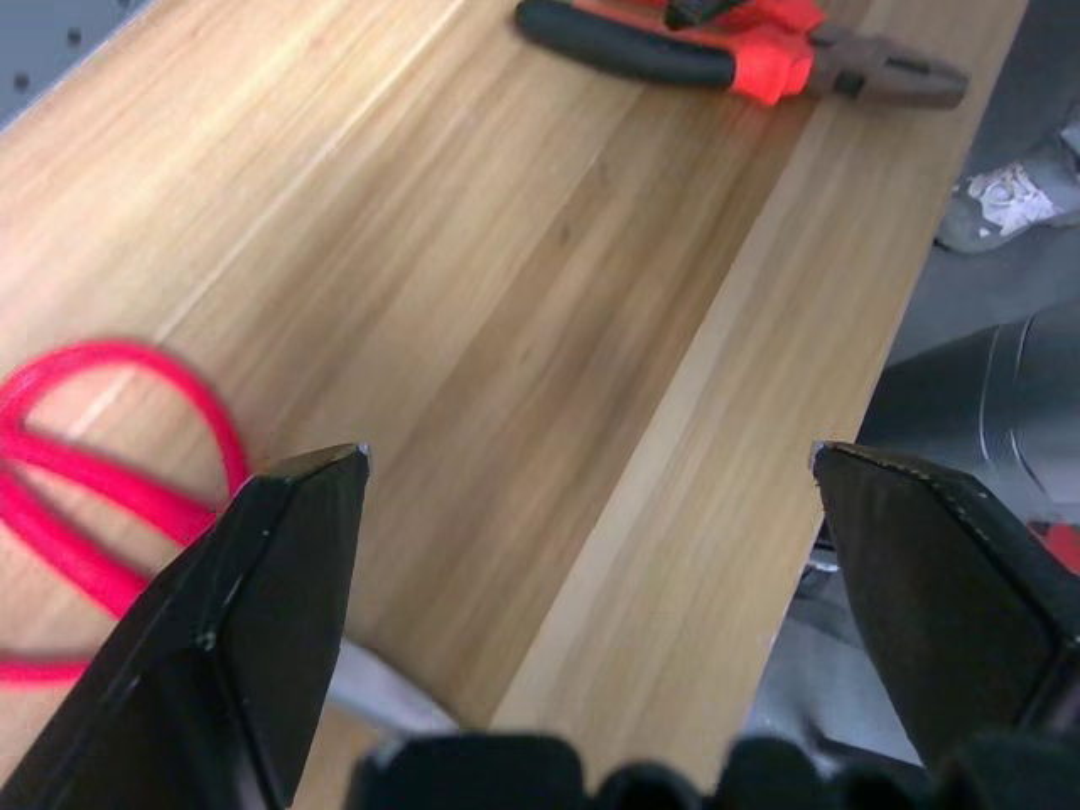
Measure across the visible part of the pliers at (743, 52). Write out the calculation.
True size ≈ 12.7 cm
Edge pixels: (552, 50), (925, 54)
Apparent size = √((925 - 552)² + (54 - 50)²) = 373 px
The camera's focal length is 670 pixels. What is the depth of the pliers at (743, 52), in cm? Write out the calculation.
Distance = focal length × true size / apparent size = 670 × 12.7 / 373 = 22.8 cm
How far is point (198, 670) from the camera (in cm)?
5.9
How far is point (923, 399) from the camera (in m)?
0.338
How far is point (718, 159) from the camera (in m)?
0.230
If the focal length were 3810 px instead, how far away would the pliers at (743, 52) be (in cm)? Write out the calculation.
Distance = focal length × true size / apparent size = 3810 × 12.7 / 373 = 129.7 cm
